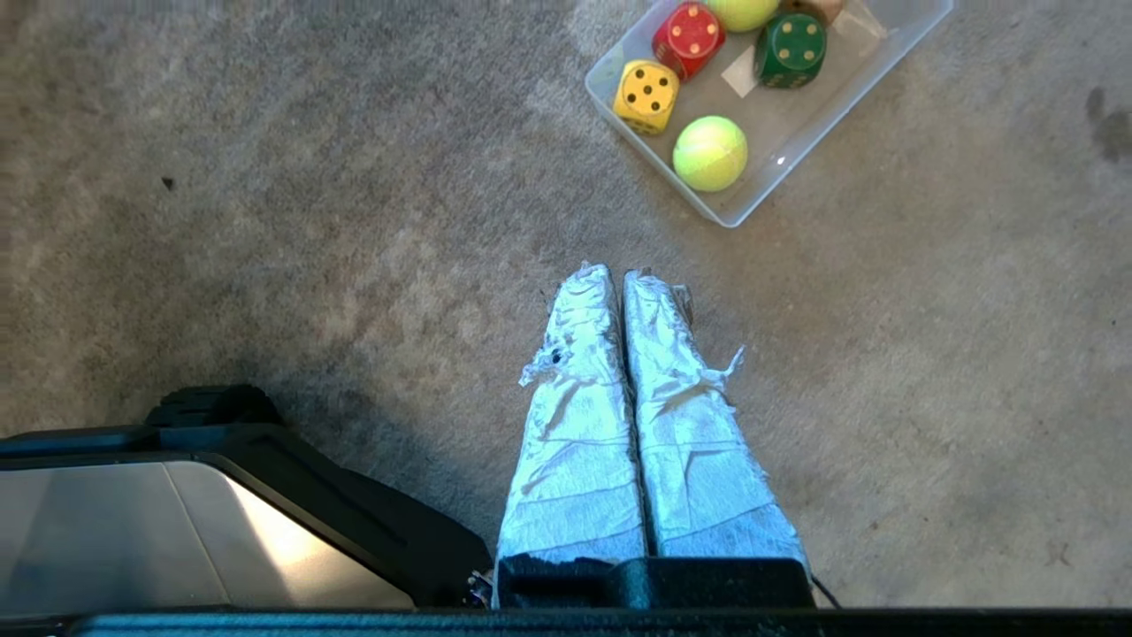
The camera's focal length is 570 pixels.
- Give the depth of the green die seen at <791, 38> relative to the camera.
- 19.0 in
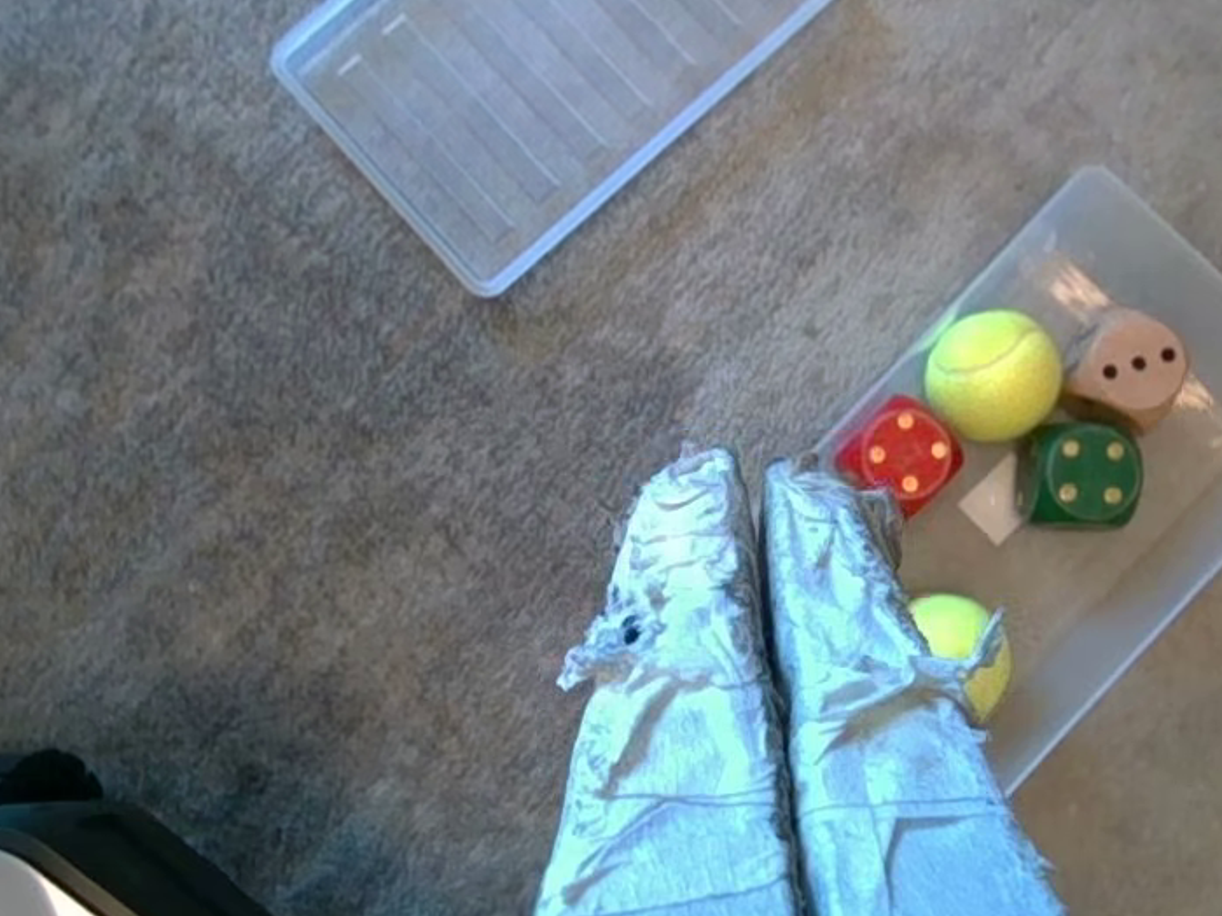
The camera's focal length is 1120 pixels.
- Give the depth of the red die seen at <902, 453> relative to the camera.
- 21.5 in
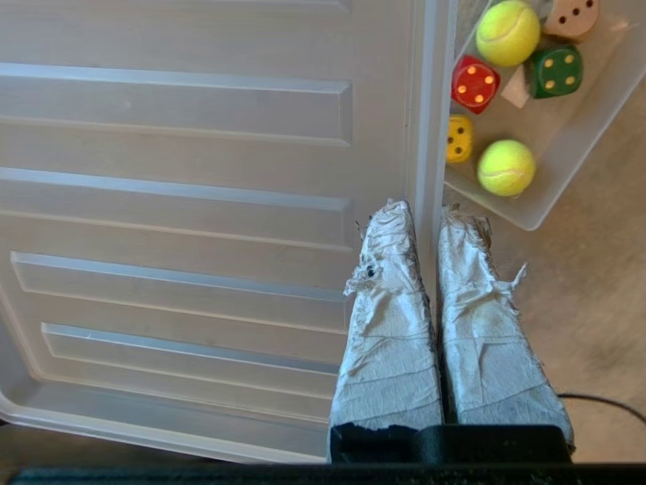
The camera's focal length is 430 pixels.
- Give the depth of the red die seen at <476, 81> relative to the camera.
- 18.2 in
